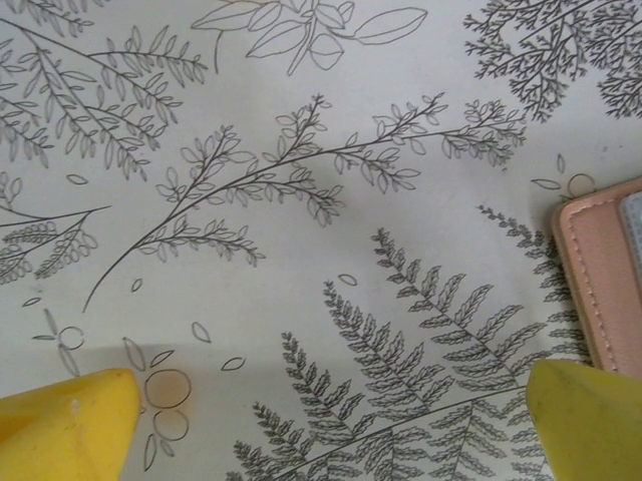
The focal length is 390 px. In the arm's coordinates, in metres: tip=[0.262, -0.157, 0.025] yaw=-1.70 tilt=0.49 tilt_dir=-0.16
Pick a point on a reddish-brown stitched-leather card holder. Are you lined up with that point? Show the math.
Reddish-brown stitched-leather card holder: at (589, 229)
Where the gripper would land: (330, 369)
Offset right in the image ≈ 0.068 m
Offset up in the image ≈ 0.036 m
Image right, in the arm's axes = (cos(yaw), sin(yaw)) = (cos(-1.70), sin(-1.70)) = (-0.129, -0.992)
Image up, in the arm's axes = (-sin(yaw), cos(yaw)) = (0.992, -0.129)
Move = offset right × image right + offset up × image up = 0.068 × (-0.129, -0.992) + 0.036 × (0.992, -0.129) = (0.027, -0.072) m
Target = tip + move = (0.262, -0.157) + (0.027, -0.072) = (0.289, -0.229) m
Distance to move = √(0.027² + (-0.072)²) = 0.077 m
Lined up (within 0.02 m)? 0.077 ≥ 0.02, so no
